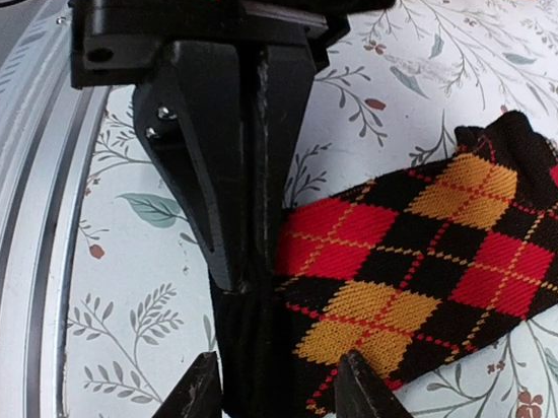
If the image were flipped left-to-right, on which side of the socks located at x=435, y=253 would the cuff located at x=254, y=354 be, right or left?
Answer:
right
Asked which side of the cuff located at x=254, y=354 the socks located at x=435, y=253 is on, which answer would be the truth, left or right?
Answer:
right
